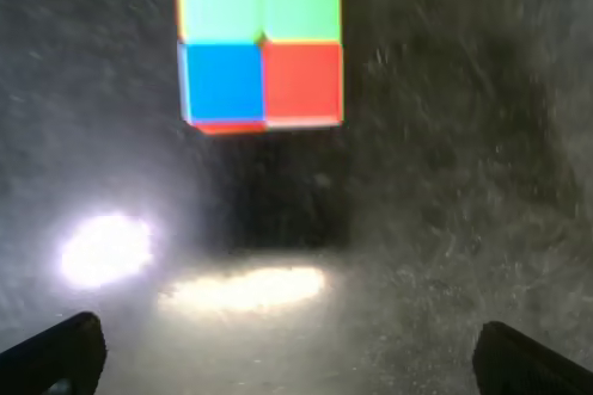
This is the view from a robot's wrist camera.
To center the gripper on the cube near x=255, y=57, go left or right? left
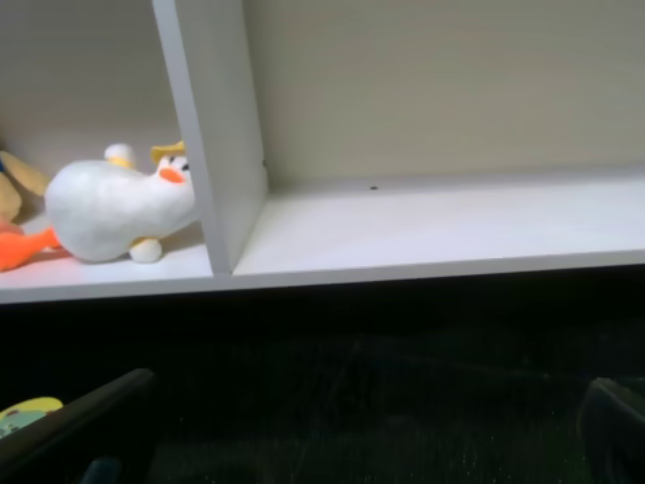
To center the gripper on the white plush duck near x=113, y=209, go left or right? left
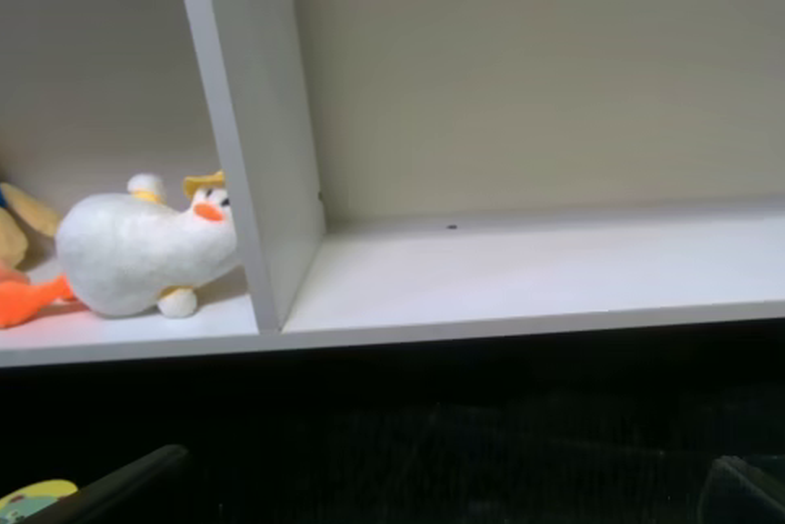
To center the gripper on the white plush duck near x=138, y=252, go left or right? left
